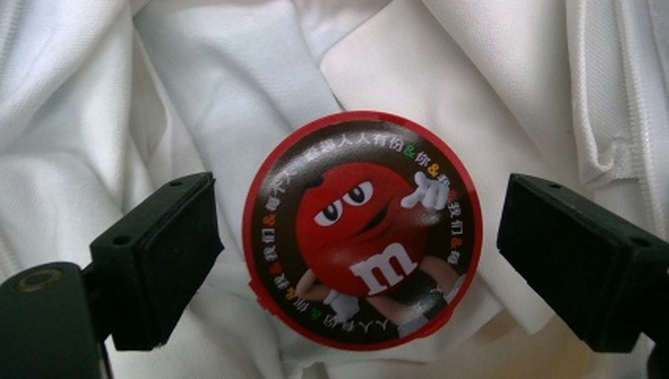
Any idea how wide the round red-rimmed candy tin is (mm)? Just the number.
63
